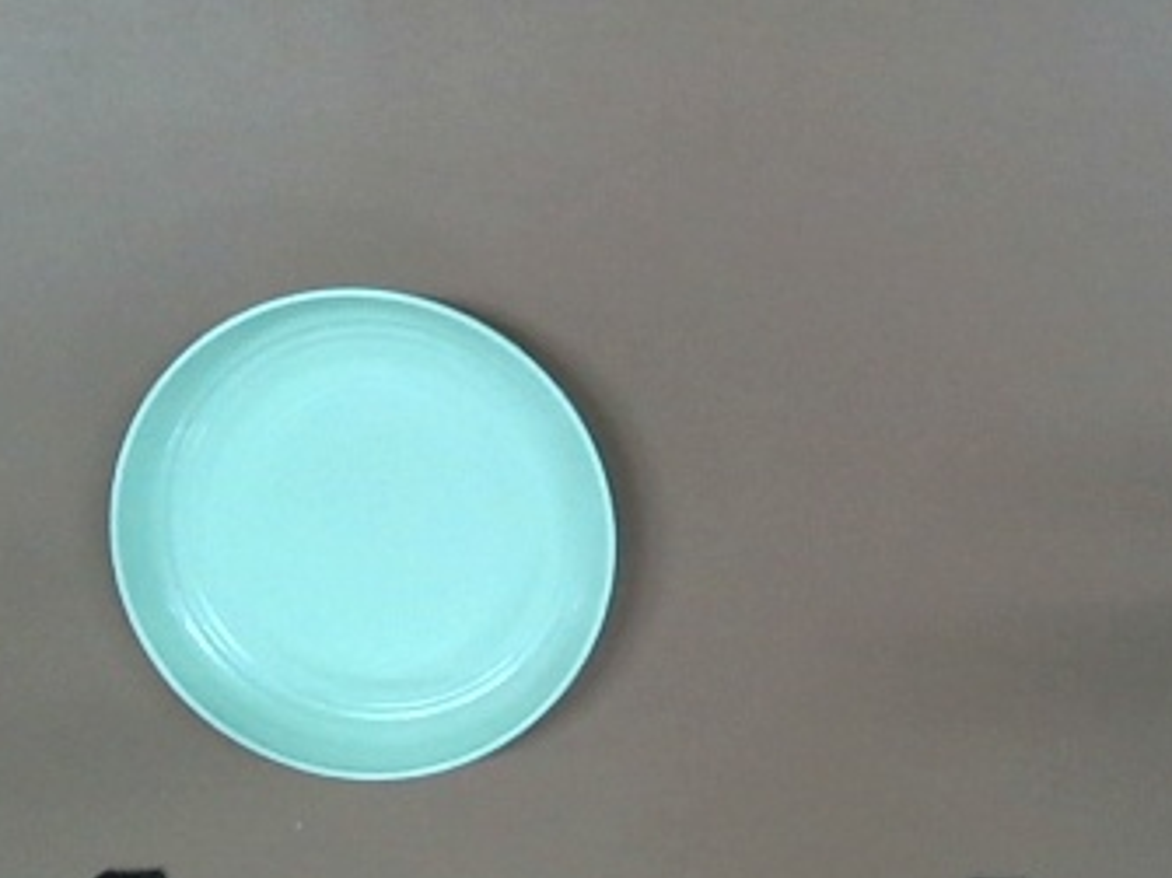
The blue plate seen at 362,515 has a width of 19.7 cm.
